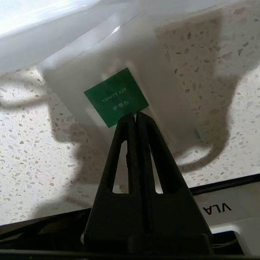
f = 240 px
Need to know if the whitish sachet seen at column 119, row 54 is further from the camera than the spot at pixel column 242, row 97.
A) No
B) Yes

A)

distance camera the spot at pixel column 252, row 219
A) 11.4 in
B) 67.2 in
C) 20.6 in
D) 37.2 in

A)

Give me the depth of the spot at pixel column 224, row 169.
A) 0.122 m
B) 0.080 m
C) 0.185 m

C)

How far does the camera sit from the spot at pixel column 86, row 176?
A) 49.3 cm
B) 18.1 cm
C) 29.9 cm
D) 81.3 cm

B)

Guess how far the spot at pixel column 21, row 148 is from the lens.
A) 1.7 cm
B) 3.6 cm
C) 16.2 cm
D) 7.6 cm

C)

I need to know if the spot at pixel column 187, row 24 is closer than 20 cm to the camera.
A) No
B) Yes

B)

